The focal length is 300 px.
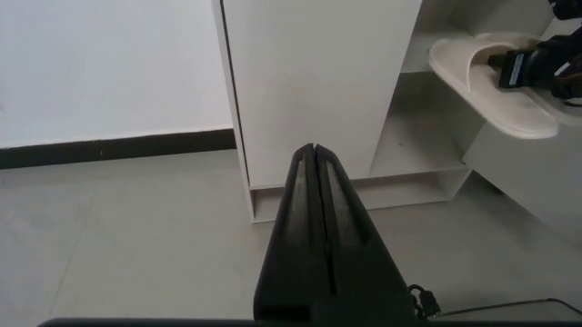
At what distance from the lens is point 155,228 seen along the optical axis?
593 mm

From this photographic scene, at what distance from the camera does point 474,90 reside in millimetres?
316

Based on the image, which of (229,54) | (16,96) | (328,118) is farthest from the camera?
(16,96)

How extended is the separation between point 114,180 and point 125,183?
27 millimetres

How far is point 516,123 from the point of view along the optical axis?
0.285 metres

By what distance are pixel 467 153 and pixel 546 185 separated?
139 millimetres

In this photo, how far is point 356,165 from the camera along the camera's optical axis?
49.7cm

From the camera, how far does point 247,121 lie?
397mm

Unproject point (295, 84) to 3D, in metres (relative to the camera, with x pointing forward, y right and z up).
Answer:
(0.367, 0.008, 0.102)

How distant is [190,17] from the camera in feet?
1.658

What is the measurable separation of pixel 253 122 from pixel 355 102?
0.140m

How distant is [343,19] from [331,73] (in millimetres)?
63

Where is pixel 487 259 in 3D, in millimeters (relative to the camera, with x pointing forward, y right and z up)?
(569, 389, -181)

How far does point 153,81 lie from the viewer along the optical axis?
1.901ft

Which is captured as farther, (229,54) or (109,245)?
(109,245)

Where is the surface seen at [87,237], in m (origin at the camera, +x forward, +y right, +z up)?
(0.580, -0.399, -0.141)

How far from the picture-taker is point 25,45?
1.657ft

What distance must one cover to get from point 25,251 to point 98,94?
13.12 inches

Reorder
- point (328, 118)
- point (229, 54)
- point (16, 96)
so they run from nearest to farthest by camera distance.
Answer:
point (229, 54)
point (328, 118)
point (16, 96)

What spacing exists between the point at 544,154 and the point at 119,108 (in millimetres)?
749

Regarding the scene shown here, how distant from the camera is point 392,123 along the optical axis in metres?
0.618

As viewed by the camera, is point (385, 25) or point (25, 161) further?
point (25, 161)
